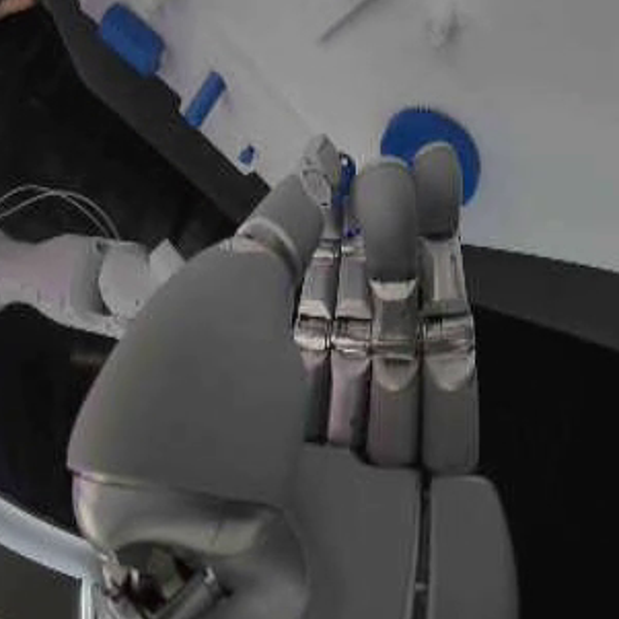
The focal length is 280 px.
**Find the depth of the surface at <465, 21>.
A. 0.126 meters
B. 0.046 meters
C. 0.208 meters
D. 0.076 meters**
D.

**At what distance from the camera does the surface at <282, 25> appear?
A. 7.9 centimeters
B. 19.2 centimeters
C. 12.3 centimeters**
C.

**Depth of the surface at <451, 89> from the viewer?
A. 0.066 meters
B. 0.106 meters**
B.

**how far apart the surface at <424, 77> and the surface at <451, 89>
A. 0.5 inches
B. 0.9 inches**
A.

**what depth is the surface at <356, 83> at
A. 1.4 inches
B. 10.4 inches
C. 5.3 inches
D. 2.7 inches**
C.

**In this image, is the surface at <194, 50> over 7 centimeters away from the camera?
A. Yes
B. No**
A.

